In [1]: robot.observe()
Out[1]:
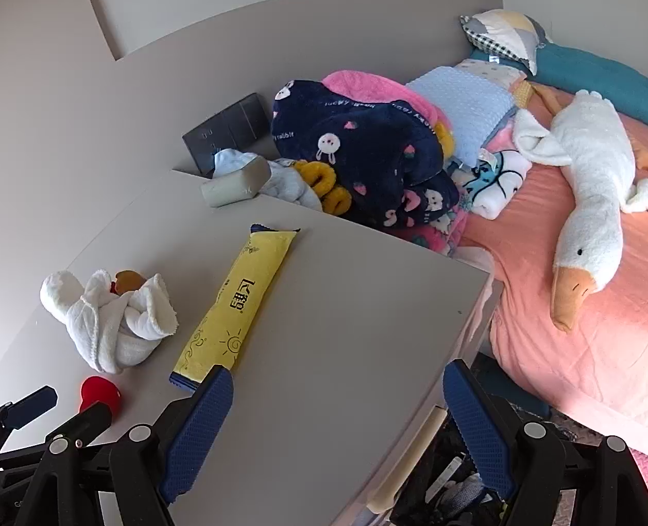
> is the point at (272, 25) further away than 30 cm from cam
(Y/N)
Y
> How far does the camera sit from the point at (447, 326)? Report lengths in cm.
Approx. 18.8 cm
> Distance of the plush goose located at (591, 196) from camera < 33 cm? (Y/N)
N
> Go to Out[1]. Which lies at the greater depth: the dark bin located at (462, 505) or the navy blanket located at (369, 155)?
The dark bin
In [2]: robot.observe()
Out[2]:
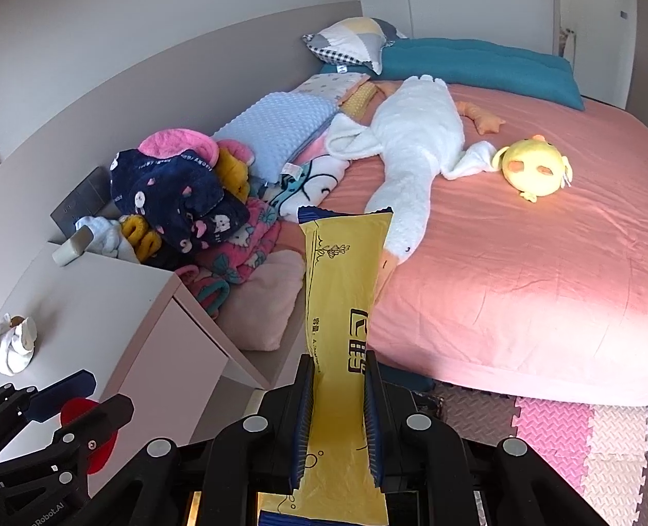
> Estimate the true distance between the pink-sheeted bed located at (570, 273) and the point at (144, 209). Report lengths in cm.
Approx. 88.0 cm
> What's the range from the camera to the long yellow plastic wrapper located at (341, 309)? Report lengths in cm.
Approx. 12.7 cm
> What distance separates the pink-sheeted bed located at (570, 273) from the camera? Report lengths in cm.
Approx. 52.6 cm
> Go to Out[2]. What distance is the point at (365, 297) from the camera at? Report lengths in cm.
Approx. 12.9 cm
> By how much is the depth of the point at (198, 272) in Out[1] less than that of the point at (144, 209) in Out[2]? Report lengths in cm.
25.5 cm
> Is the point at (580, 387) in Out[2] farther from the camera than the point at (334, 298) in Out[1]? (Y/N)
Y
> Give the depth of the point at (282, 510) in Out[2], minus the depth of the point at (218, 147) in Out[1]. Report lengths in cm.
-44.3 cm
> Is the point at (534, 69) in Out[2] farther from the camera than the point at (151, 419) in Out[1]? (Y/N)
Y
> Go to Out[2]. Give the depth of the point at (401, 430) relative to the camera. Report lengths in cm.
Approx. 7.1 cm
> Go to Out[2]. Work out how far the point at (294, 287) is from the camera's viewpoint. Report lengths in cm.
Approx. 65.5 cm
